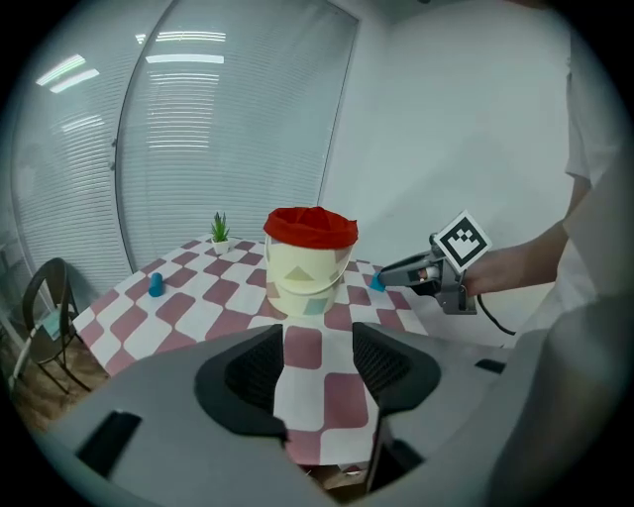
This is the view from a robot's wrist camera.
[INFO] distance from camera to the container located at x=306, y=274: 0.26 m
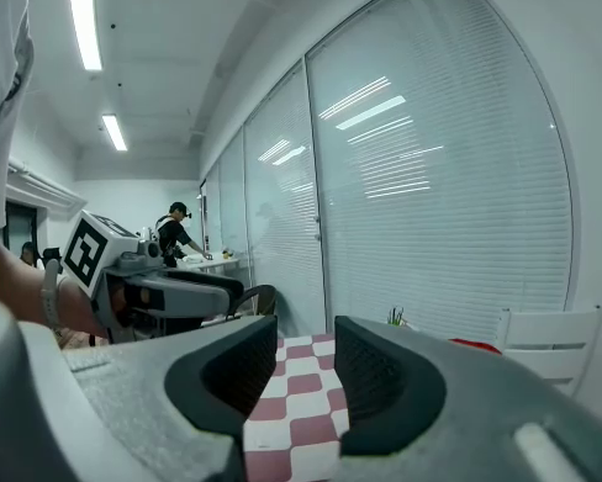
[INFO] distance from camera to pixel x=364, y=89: 0.73 m
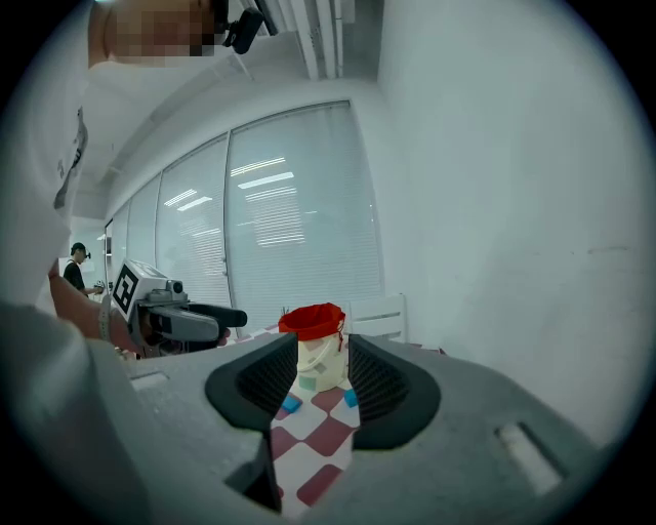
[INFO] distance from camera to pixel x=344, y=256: 0.97 m
